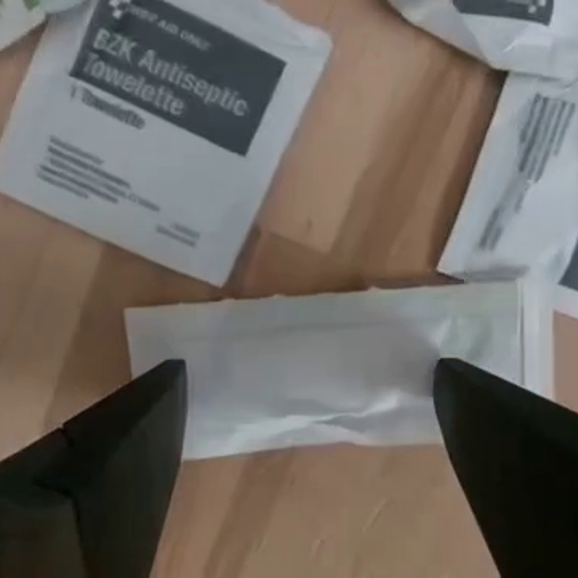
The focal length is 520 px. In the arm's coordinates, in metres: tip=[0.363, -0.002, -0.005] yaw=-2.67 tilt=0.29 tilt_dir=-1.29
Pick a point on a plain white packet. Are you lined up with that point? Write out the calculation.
Plain white packet: pixel (326, 368)
Spot straight below the gripper: (316, 374)
Error right in the image ~ 0.003 m
Error up in the image ~ 0.002 m
Image right, in the arm's axes = (cos(yaw), sin(yaw)) = (cos(-2.67), sin(-2.67)) = (-0.891, -0.454)
Image up, in the arm's axes = (-sin(yaw), cos(yaw)) = (0.454, -0.891)
Move = error right * image right + error up * image up = 0.003 * (-0.891, -0.454) + 0.002 * (0.454, -0.891) = (-0.002, -0.003) m
New position = tip + move = (0.363, -0.002) + (-0.002, -0.003) = (0.361, -0.005) m
Length of the move = sqrt((-0.002)**2 + (-0.003)**2) = 0.004 m
Lined up (within 0.02 m)? 0.004 < 0.02, so yes
